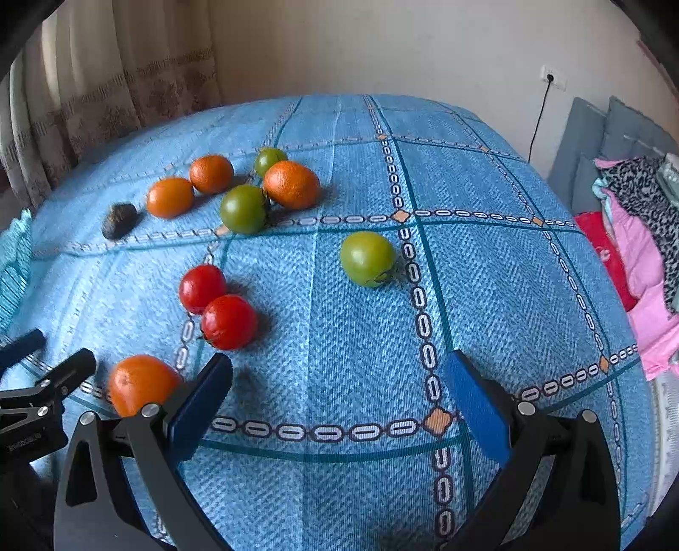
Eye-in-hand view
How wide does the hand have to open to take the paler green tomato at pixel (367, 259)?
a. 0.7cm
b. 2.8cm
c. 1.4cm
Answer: b
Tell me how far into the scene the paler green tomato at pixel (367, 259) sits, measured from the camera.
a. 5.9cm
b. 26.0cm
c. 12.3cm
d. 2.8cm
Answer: c
